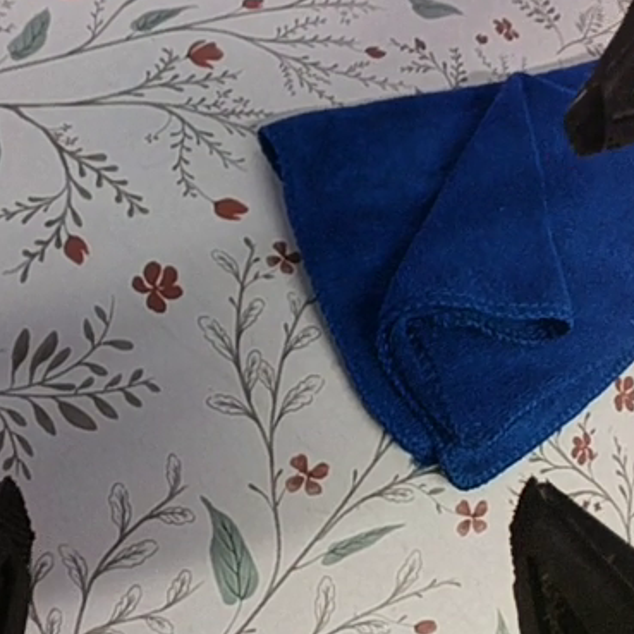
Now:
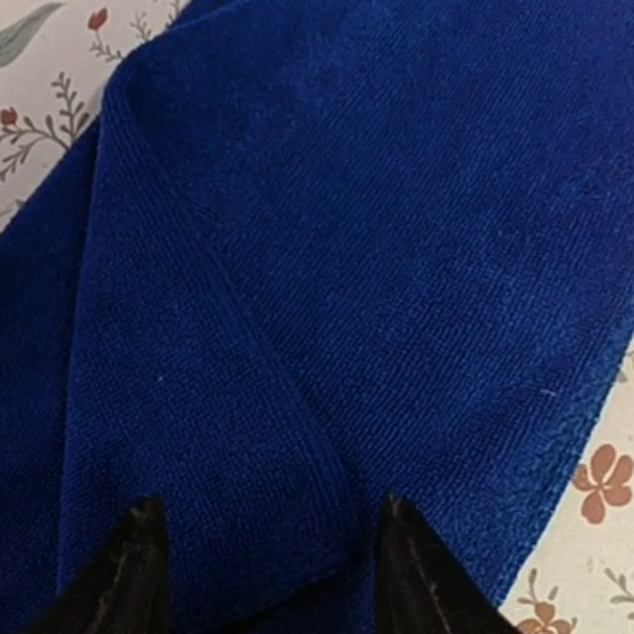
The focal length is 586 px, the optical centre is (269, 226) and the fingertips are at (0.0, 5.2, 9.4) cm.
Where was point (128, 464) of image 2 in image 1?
[466, 233]
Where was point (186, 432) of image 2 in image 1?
[503, 237]
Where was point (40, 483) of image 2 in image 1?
[394, 220]
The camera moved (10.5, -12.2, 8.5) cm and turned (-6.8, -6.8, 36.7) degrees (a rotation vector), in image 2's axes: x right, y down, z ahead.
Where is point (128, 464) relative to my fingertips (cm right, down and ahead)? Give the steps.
Match in image 1: (466, 233)
Lens distortion: large, but it has little effect on this depth
Without the rotation = (466, 233) rotated by (6.8, 6.8, -36.7) degrees = (487, 17)
Parallax in y = 17 - 464 = -447 px
Pixels from centre = 17 - 226 = -209 px
Depth = (focal length × move down - pixels from centre × move ahead) / parallax = (586 × (-12.2) - (-209) × 8.5) / (-447) = (-7149.2 - (-1776.5)) / (-447) = -5372.7 / (-447) = 12.0 cm
Right of the camera ≈ -3.1 cm
Down from the camera ≈ 5.3 cm
From the fingertips = (right, down, depth) - fingertips = (-3.1, 5.3, 12.0) - (0.0, 5.2, 9.4) = (-3.1, 0.1, 2.6) cm
If I closed now, would that point be between the fingertips? no
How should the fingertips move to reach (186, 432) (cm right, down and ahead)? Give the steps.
Match in image 1: (503, 237)
Lens distortion: large, but it has little effect on this depth
Without the rotation = (503, 237) rotated by (6.8, 6.8, -36.7) degrees = (523, -5)
Parallax in y = -5 - 432 = -437 px
Pixels from centre = -5 - 226 = -231 px
Depth = (focal length × move down - pixels from centre × move ahead) / parallax = (586 × (-12.2) - (-231) × 8.5) / (-437) = (-7149.2 - (-1963.5)) / (-437) = -5185.7 / (-437) = 11.9 cm
Right of the camera ≈ -1.8 cm
Down from the camera ≈ 4.4 cm
From the fingertips = (right, down, depth) - fingertips = (-1.8, 4.4, 11.9) - (0.0, 5.2, 9.4) = (-1.8, -0.8, 2.5) cm
If I closed now, would that point be between the fingertips? no
